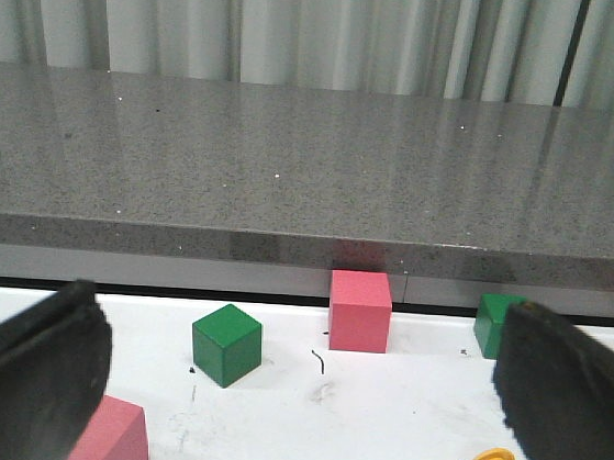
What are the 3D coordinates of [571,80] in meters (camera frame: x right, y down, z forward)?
(0.552, -0.311, 1.110)

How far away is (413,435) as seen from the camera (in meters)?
0.48

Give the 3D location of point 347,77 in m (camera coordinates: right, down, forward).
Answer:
(0.086, -0.324, 1.128)

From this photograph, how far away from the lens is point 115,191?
2.098ft

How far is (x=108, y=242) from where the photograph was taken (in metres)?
0.59

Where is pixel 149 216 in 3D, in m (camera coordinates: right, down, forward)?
(-0.171, -0.015, 0.592)

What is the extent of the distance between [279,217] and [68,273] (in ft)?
0.81

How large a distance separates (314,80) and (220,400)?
2.685 feet

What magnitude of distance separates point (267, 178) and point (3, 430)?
63.5cm

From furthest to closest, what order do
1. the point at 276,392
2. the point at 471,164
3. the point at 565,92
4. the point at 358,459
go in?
1. the point at 565,92
2. the point at 471,164
3. the point at 276,392
4. the point at 358,459

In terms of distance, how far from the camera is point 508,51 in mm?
1092

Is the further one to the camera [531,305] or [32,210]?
[32,210]

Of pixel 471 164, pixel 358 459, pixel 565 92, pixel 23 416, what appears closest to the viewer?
pixel 23 416

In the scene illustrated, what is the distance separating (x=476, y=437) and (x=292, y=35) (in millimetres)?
889

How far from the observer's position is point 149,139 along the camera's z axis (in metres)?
0.80

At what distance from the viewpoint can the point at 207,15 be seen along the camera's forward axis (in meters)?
1.08

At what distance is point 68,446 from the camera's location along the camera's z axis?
0.09 m

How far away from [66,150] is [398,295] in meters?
0.48

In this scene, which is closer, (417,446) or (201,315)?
(417,446)

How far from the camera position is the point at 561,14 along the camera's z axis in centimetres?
104.2

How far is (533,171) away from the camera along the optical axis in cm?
78.1

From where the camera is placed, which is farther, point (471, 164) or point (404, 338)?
point (471, 164)
